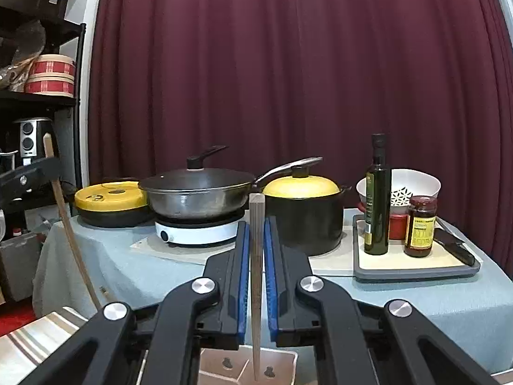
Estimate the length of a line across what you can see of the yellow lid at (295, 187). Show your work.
Real size: about 17.6 cm
Endpoints: (264, 188), (337, 186)
Apparent size = sqrt((337 - 264)^2 + (188 - 186)^2) = 73 px
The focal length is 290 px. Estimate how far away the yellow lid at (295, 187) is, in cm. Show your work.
Depth = focal length * real size / apparent size = 290 * 17.6 / 73 = 69.9 cm
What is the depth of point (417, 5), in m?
0.783
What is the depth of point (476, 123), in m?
0.706
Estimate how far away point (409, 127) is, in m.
0.880
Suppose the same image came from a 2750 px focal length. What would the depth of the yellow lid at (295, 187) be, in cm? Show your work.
Depth = focal length * real size / apparent size = 2750 * 17.6 / 73 = 663.0 cm
